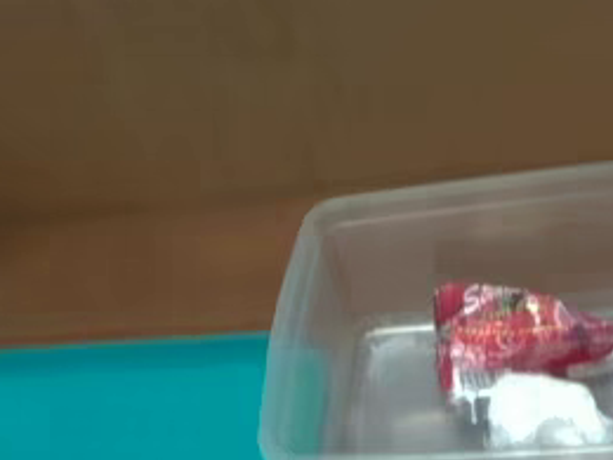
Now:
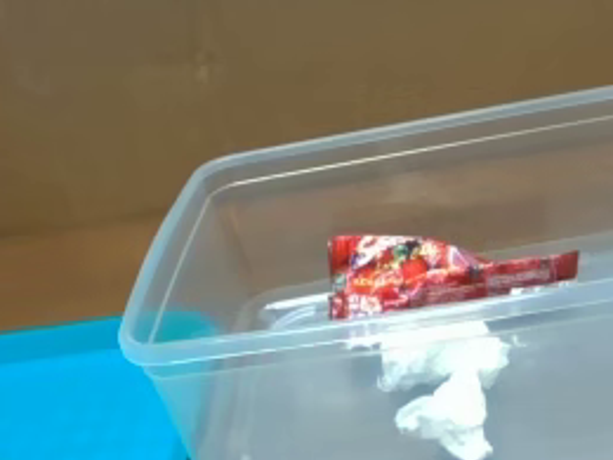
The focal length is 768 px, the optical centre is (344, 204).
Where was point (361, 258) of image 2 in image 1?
[467, 307]
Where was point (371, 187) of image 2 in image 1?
[477, 233]
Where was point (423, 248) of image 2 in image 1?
[529, 302]
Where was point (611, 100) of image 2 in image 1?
out of view
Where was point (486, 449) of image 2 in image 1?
out of view
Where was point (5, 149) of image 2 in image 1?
[99, 135]
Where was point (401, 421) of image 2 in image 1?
out of view
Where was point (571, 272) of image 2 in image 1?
out of view
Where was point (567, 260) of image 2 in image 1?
out of view
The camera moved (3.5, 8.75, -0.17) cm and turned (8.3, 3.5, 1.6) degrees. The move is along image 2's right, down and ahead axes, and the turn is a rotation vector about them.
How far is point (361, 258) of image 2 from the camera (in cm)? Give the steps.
Match in image 1: (467, 307)
Lens distortion: small
Corrected for the turn = (467, 307) rotated by (-8.3, -3.5, -1.6) degrees = (427, 419)
Disparity in y = 419 − 258 = 161 px
Pixels from centre = 419 − 204 = 215 px
Depth = (focal length × move down − pixels from centre × move ahead) / disparity = (768 × 8.75 − 215 × (-0.17)) / 161 = (6720 − (-36.55)) / 161 = 6756.55 / 161 = 42.0 cm
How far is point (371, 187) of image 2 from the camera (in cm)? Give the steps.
Match in image 1: (477, 233)
Lens distortion: small
Corrected for the turn = (477, 233) rotated by (-8.3, -3.5, -1.6) degrees = (433, 342)
Disparity in y = 342 − 187 = 155 px
Pixels from centre = 342 − 204 = 138 px
Depth = (focal length × move down − pixels from centre × move ahead) / disparity = (768 × 8.75 − 138 × (-0.17)) / 155 = (6720 − (-23.46)) / 155 = 6743.46 / 155 = 43.5 cm
